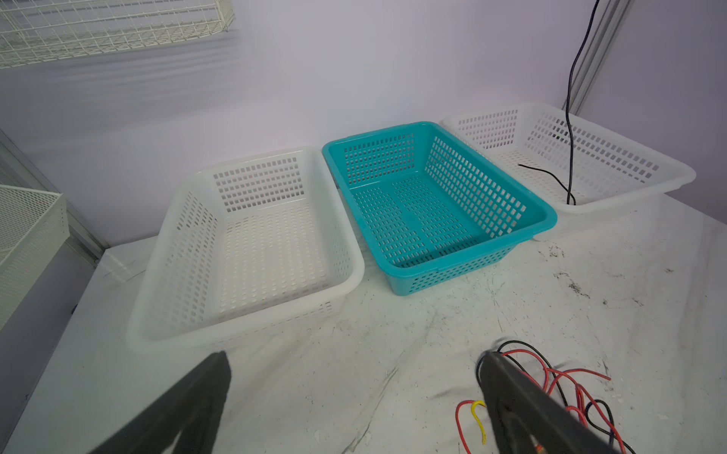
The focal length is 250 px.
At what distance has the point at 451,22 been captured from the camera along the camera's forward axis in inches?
19.35

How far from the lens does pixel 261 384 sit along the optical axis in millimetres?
321

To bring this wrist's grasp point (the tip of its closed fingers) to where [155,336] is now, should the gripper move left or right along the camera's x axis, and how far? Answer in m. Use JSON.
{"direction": "left", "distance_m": 0.220}

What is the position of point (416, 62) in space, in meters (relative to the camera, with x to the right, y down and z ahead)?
(0.121, -0.305, 0.517)

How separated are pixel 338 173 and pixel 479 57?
0.40m

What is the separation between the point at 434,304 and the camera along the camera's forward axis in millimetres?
380

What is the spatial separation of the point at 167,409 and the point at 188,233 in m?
0.41

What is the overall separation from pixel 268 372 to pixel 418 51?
1.896ft

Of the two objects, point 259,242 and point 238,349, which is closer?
point 238,349

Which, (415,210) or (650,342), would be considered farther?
(415,210)

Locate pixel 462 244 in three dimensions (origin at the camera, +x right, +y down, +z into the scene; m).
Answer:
(0.189, 0.034, 0.455)

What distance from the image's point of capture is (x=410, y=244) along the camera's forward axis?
0.46 metres

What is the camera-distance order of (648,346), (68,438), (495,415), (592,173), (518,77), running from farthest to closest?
(518,77) → (592,173) → (648,346) → (68,438) → (495,415)

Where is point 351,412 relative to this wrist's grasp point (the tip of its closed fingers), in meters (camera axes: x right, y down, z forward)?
(-0.005, 0.152, 0.200)

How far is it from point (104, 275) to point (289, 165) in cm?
38.1

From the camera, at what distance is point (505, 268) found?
1.373ft

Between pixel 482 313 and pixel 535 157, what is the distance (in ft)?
1.48

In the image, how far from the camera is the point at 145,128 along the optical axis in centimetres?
44.7

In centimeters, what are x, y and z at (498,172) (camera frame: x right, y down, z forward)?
(23.5, -8.0, 42.4)

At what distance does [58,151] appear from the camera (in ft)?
1.41

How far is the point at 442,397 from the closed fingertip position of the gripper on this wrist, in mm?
267

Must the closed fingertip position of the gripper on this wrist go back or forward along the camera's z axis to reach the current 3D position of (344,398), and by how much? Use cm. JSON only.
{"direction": "forward", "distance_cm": 21.0}

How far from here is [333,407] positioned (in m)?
0.30

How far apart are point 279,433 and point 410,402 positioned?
0.495ft

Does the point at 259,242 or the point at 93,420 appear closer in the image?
the point at 93,420

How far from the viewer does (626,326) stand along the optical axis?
34.1 centimetres

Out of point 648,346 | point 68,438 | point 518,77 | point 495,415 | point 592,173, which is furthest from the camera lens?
point 518,77
